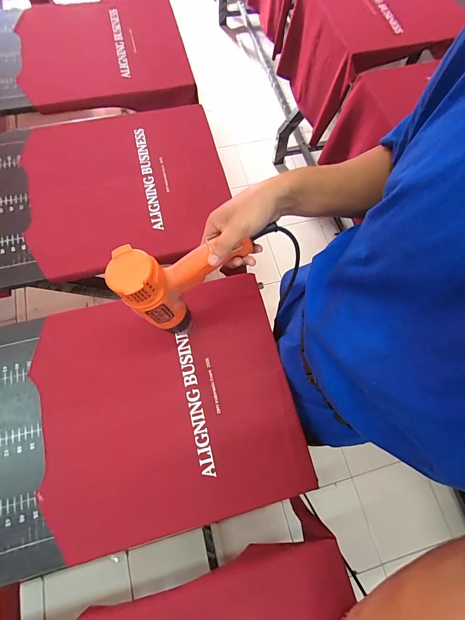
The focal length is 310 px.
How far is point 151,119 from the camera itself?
771mm

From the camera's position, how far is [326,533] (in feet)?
1.819

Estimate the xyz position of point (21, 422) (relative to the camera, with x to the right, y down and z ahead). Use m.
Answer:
(-0.353, 0.188, 0.519)

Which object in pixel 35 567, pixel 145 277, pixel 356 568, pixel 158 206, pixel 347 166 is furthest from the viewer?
pixel 356 568

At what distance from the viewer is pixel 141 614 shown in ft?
1.425

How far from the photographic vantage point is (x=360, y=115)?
0.952 metres

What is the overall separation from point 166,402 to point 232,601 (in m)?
0.298

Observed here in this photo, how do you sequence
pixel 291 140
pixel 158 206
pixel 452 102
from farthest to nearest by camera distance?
pixel 291 140 > pixel 158 206 > pixel 452 102

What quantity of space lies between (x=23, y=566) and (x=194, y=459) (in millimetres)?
284

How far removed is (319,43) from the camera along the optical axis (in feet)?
3.428

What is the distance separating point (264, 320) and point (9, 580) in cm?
56.2

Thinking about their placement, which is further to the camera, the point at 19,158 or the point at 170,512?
the point at 19,158

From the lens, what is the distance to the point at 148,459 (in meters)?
0.504

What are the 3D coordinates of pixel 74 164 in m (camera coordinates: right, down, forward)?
(-0.364, -0.336, 0.714)

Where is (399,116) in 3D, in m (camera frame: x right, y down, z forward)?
(0.509, -0.592, 0.948)

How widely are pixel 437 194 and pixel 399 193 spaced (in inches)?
1.44

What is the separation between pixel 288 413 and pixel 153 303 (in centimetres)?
30.9

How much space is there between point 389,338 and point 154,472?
0.413 metres

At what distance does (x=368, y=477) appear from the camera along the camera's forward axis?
4.344 feet

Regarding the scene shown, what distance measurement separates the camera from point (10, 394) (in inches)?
20.99

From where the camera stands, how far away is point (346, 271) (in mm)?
363

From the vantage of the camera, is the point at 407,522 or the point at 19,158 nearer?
the point at 19,158

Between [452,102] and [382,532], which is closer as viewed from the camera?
[452,102]
